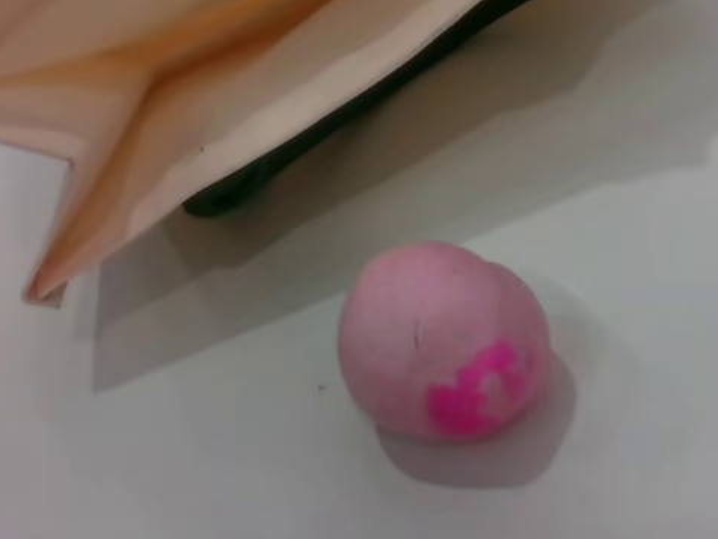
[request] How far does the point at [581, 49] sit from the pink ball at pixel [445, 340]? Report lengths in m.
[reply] 0.216 meters
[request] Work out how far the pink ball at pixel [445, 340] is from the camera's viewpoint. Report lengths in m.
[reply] 0.261 meters
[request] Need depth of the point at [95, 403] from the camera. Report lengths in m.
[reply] 0.360 meters
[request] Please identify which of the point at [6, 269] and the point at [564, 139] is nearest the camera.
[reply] the point at [564, 139]
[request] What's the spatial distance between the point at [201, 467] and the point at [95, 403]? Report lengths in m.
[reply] 0.068 meters
